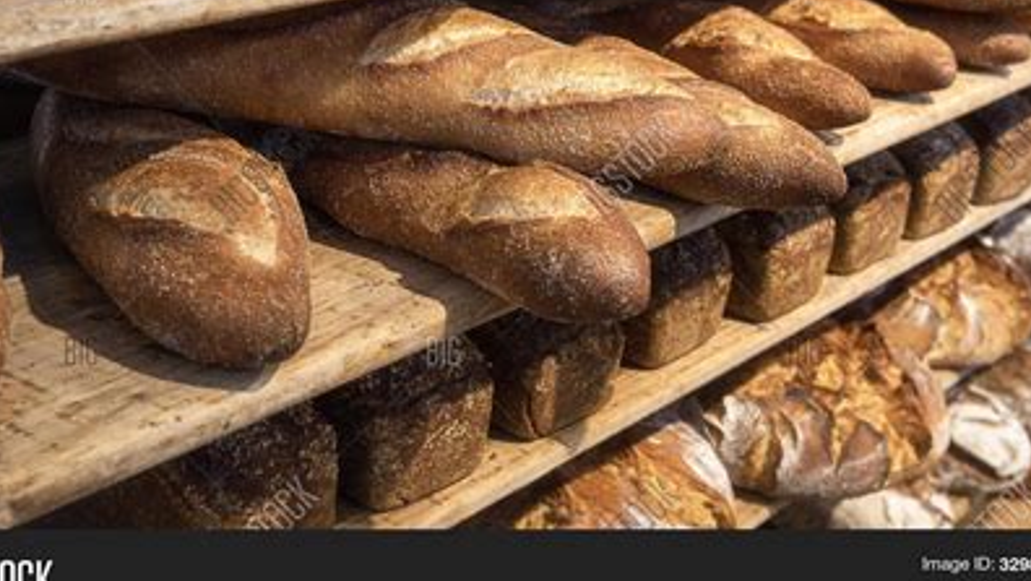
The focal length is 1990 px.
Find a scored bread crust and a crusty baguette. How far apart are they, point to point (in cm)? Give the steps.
Scored bread crust: at (178, 227), depth ≈ 86.4 cm
Crusty baguette: at (407, 84), depth ≈ 94.9 cm
Gap in the image plane ≈ 11.7 cm
Depth gap = 94.9 - 86.4 = 8.5 cm
Total distance = sqrt(gap in the image plane^2 + depth gap^2) = sqrt(11.7^2 + 8.5^2) = 14.5 cm
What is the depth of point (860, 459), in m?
1.23
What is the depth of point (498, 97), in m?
0.95
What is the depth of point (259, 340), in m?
0.85
